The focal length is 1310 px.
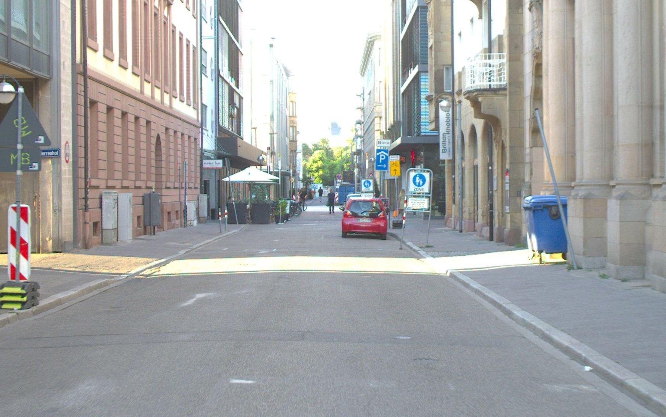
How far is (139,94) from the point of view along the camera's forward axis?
4174 cm

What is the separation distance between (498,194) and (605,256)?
1777cm

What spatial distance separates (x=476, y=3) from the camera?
46398 mm

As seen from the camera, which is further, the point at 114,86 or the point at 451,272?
the point at 114,86

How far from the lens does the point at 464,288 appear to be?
2217 cm

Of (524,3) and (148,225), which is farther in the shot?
(148,225)

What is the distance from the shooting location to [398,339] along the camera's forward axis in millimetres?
14163

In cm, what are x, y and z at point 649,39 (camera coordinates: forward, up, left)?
(2080, 266, -503)

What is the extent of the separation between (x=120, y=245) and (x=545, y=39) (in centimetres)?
1306

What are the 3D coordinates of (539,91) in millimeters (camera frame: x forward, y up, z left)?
(34293, 3035, -5411)

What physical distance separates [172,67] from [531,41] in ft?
63.6

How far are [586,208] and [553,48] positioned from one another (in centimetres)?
763

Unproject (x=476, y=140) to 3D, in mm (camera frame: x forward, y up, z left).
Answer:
(46242, 2383, -5069)

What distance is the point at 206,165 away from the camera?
209 feet

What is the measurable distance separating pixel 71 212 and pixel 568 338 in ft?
66.0

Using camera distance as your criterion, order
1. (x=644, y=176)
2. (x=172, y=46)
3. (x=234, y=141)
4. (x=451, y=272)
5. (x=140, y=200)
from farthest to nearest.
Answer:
(x=234, y=141), (x=172, y=46), (x=140, y=200), (x=451, y=272), (x=644, y=176)

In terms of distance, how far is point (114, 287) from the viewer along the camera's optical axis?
23.1 meters

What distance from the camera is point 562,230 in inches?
1019

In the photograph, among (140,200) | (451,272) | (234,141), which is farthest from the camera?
(234,141)

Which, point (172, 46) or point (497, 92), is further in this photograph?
point (172, 46)

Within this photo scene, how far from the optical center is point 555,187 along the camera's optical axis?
28.4m

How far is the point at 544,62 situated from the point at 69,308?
17.9 meters

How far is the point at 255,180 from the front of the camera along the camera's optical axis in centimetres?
7020
